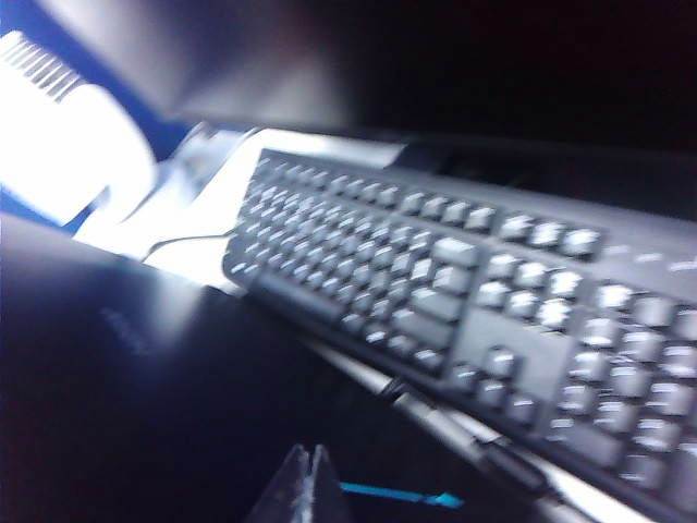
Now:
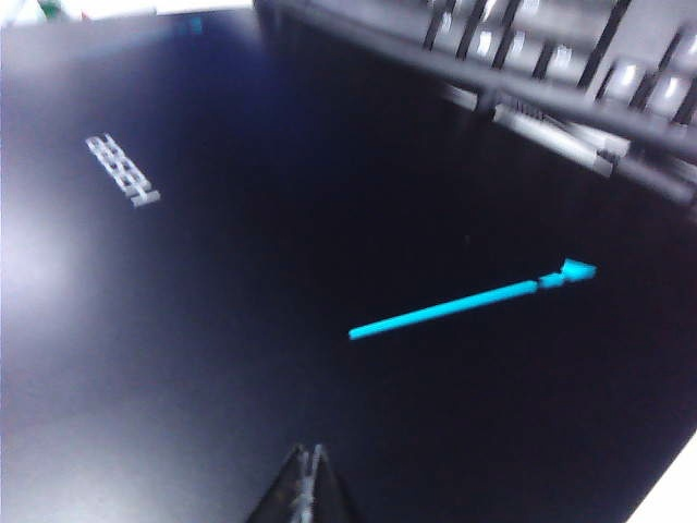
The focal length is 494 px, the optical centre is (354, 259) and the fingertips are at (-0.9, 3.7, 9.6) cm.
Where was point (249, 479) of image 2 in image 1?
out of view
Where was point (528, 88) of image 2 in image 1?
[402, 369]
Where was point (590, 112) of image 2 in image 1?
[442, 392]
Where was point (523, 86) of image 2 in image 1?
[398, 367]
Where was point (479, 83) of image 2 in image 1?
[369, 359]
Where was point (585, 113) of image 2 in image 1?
[439, 392]
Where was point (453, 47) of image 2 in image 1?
[353, 333]
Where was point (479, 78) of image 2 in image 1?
[370, 358]
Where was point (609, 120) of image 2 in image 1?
[455, 401]
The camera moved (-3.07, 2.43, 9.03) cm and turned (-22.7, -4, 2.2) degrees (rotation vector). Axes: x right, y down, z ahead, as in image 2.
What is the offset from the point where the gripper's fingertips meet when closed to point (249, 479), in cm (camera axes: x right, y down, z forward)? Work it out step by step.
Same point in image 1: out of view, so can't triangulate
Estimated depth ≈ 12.3 cm
Right of the camera = (x - centre x) · depth / focal length = (249 - 354) · 12.3 / 494 = -2.6 cm
Down from the camera = (y - centre y) · depth / focal length = (479 - 259) · 12.3 / 494 = 5.5 cm
From the fingertips = (right, down, depth) - fingertips = (-2.6, 5.5, 12.3) - (-0.9, 3.7, 9.6) = (-1.7, 1.8, 2.7) cm
Between the fingers? no
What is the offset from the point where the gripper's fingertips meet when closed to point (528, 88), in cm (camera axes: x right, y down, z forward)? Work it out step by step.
Same point in image 1: (402, 369)
Lens distortion: small
Corrected for the turn = (402, 369) rotated by (22.7, 4, -2.2) degrees = (437, 168)
Parallax in x = 437 - 528 = -91 px
Pixels from centre = 437 - 354 = 83 px
Depth = (focal length · move right - pixels from centre · move ahead) / parallax = (494 · (-3.07) - 83 · 9.03) / (-91) = (-1516.58 - 749.49) / (-91) = -2266.07 / (-91) = 24.9 cm
Right of the camera = (x - centre x) · depth / focal length = (528 - 354) · 24.9 / 494 = 8.8 cm
Down from the camera = (y - centre y) · depth / focal length = (88 - 259) · 24.9 / 494 = -8.6 cm
From the fingertips = (right, down, depth) - fingertips = (8.8, -8.6, 24.9) - (-0.9, 3.7, 9.6) = (9.7, -12.3, 15.3) cm
Between the fingers? no
